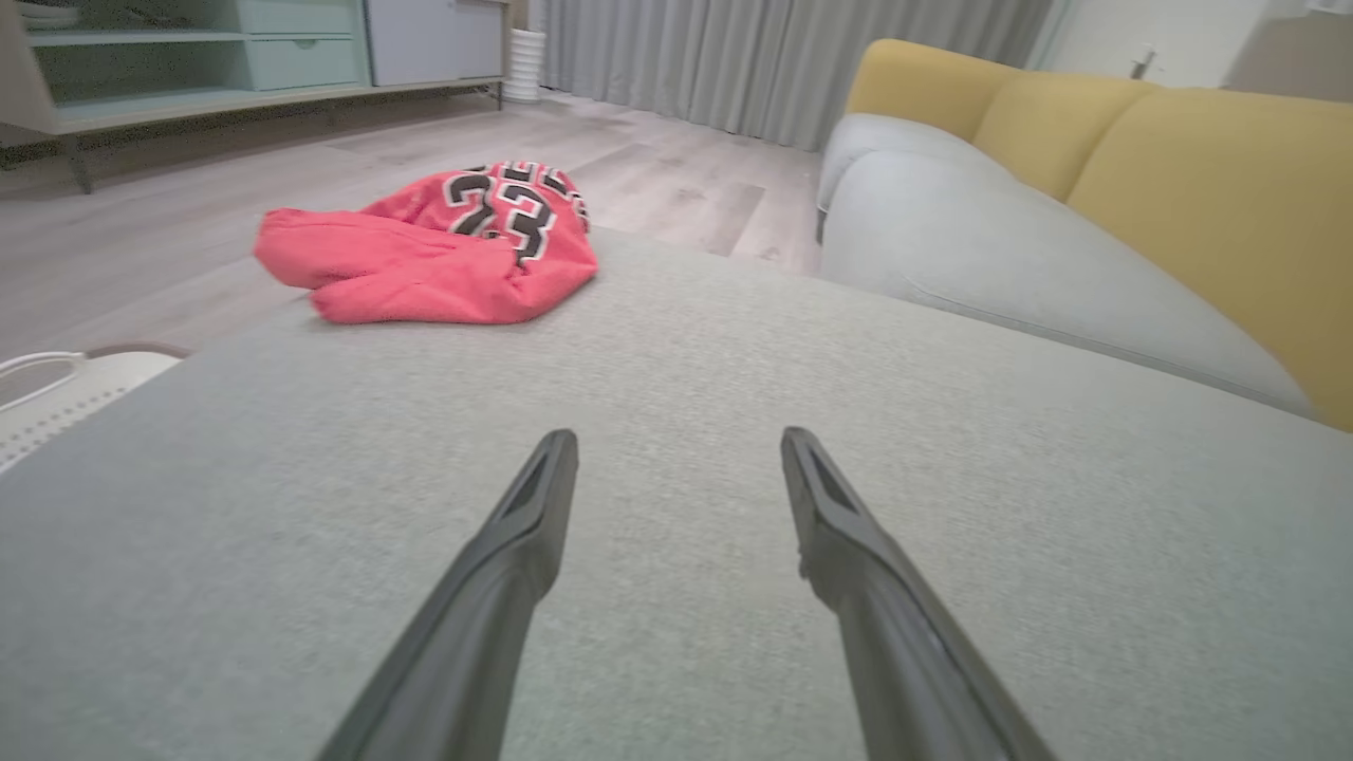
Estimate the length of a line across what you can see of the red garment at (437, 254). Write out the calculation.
Actual span ≈ 21.8 cm
Endpoints: (281, 282), (587, 229)
Span in the image = √((587 - 281)² + (282 - 229)²) = 311 px
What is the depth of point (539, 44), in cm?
282.3
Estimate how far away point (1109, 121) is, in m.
1.33
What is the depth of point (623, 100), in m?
3.54
